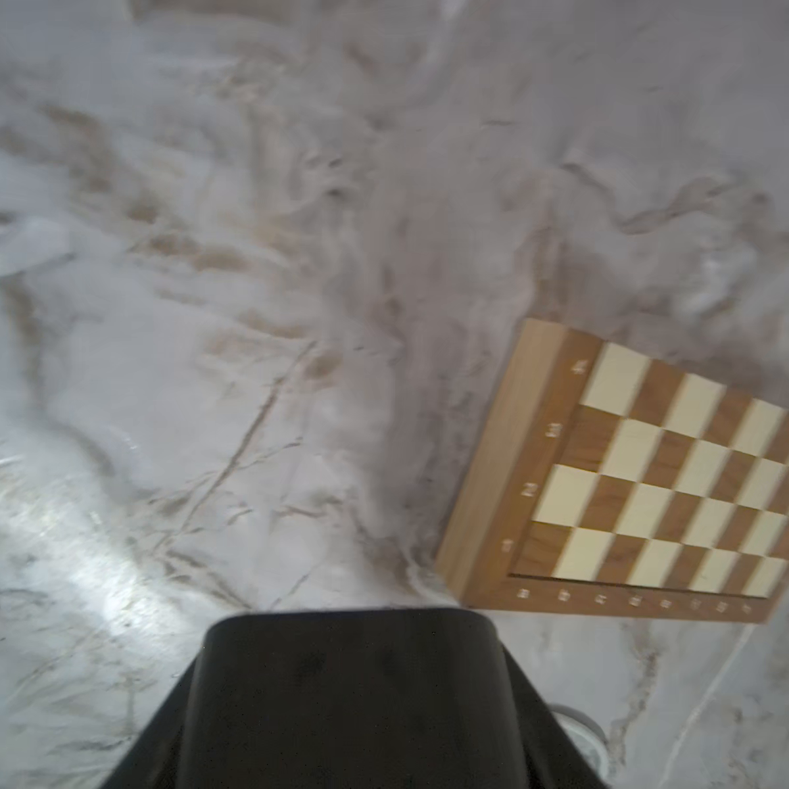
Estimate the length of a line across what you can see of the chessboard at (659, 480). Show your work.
Actual size ≈ 12.3 cm
Endpoints: (609, 614), (699, 376)
Apparent size = √((699 - 609)² + (614 - 376)²) = 254 px
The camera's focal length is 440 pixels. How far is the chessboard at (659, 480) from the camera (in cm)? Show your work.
Depth = focal length × actual size / apparent size = 440 × 12.3 / 254 = 21.3 cm
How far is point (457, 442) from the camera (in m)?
0.210
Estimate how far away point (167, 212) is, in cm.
14.7
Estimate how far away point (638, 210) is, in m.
0.200
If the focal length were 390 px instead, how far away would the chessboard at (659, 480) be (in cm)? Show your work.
Depth = focal length × actual size / apparent size = 390 × 12.3 / 254 = 18.9 cm
